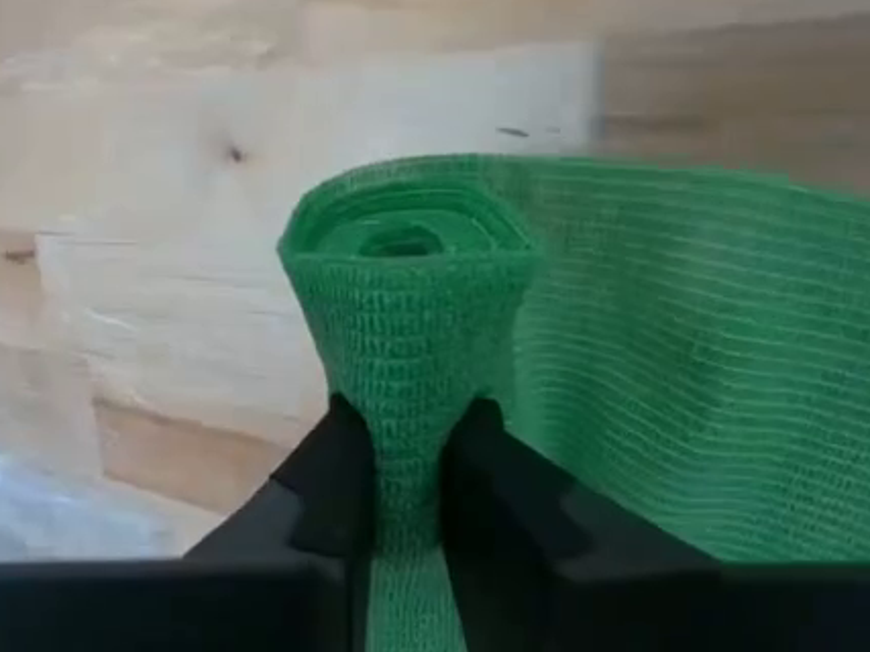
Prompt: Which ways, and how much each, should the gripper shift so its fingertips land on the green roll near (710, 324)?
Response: 5.6 cm to the right, then 1.1 cm up, then 1.5 cm forward.

